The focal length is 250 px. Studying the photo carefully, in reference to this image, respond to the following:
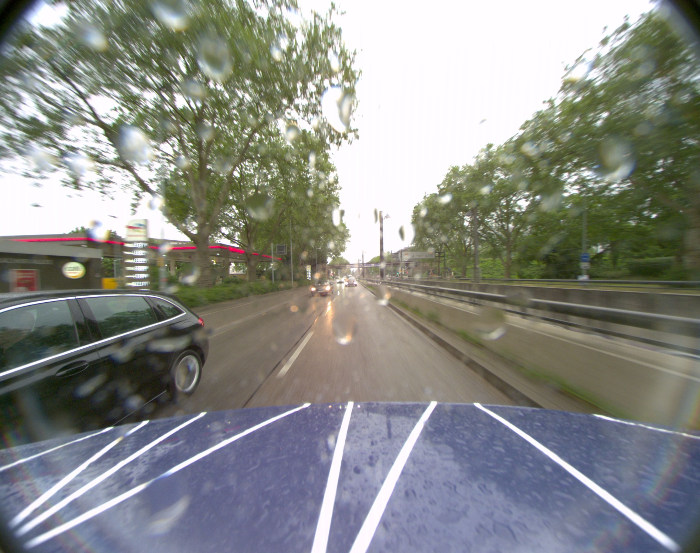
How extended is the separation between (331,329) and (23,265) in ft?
75.4

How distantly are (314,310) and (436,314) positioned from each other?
7349mm

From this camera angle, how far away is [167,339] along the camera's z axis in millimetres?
3160

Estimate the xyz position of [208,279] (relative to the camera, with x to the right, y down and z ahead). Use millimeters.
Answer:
(-9910, 38, 17066)

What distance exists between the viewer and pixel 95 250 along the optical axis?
20.5 m

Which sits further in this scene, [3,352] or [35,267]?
[35,267]

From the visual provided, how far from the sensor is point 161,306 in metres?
3.38

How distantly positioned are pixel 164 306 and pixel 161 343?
2.08 feet

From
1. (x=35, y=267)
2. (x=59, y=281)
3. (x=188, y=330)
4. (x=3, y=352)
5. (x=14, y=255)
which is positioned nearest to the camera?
(x=3, y=352)

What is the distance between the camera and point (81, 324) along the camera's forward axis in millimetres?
2236

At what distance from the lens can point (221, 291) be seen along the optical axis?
1631 cm

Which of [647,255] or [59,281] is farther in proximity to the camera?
[647,255]

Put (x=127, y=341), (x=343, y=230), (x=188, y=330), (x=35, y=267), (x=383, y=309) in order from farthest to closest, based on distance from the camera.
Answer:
(x=343, y=230) → (x=35, y=267) → (x=383, y=309) → (x=188, y=330) → (x=127, y=341)

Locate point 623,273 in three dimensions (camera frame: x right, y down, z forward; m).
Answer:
(41.46, -0.80, 37.49)

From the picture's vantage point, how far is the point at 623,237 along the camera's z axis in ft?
108

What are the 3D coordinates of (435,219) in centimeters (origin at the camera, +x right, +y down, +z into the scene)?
(1421, -1015, 4149)

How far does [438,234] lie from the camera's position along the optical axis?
62.6m

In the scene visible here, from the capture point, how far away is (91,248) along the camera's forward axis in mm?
22995

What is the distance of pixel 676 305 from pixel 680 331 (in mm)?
789

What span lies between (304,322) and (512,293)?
13.5m

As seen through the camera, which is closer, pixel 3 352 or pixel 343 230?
pixel 3 352

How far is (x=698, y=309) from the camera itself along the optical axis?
7162mm

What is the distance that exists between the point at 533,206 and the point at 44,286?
4811cm
